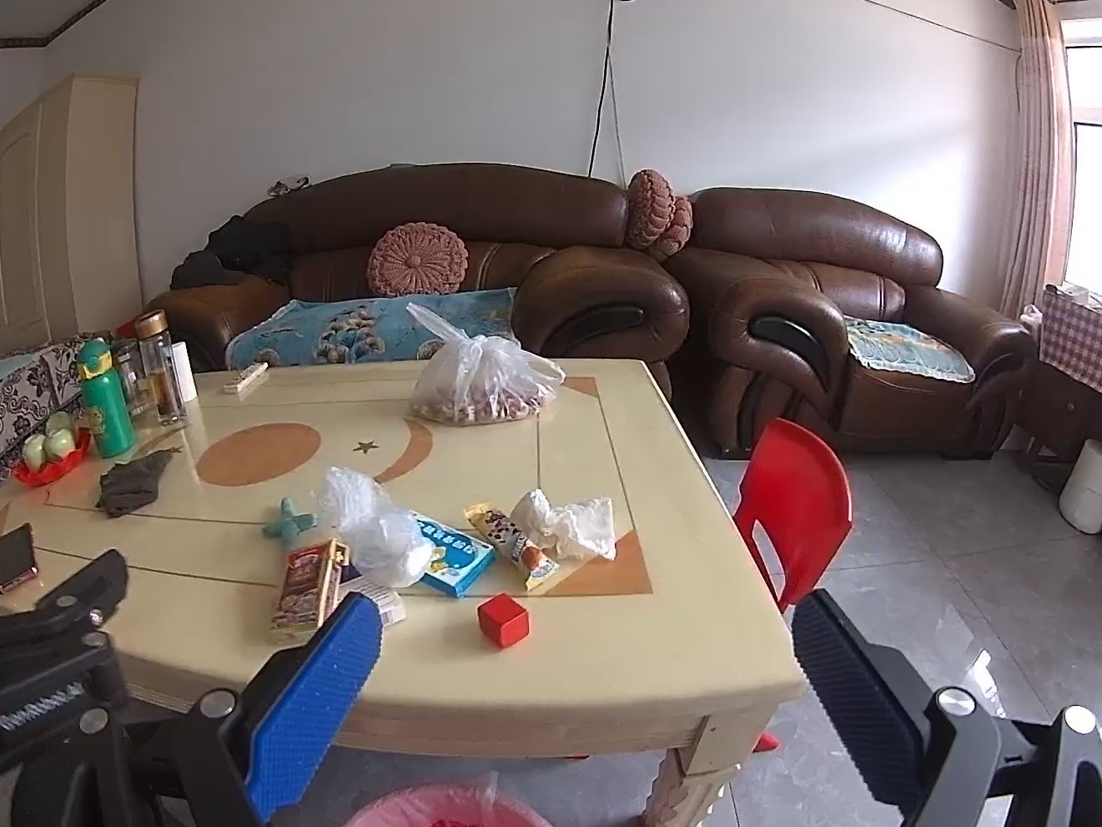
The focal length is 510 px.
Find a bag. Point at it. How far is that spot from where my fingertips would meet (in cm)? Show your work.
Where the fingertips would meet: at (588, 592), depth: about 12.9 cm
Bag: at (476, 380), depth: about 75.4 cm
Forward = object depth - fingertip depth = 75.4 - 12.9 = 62.5 cm
Right of the fingertips: about -16.2 cm
Down from the fingertips: about -14.4 cm
Straight-line distance = sqrt(forward^2 + right^2 + down^2) = sqrt(62.5^2 + (-16.2)^2 + (-14.4)^2) = 66.2 cm
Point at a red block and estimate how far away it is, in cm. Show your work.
Position in the image: (505, 620)
Edges: (490, 598), (516, 641)
Size in pixels = sqrt((516 - 490)^2 + (641 - 598)^2) = 50 px
Real size: about 4.1 cm
Distance = focal length * real size / size in pixels = 510 * 4.1 / 50 = 41.8 cm
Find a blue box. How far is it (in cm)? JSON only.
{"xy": [463, 557], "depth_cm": 46.2}
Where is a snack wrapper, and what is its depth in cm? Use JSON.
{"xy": [490, 522], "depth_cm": 49.7}
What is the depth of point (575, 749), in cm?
40.1
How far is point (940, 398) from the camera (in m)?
1.496
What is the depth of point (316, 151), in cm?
182.5
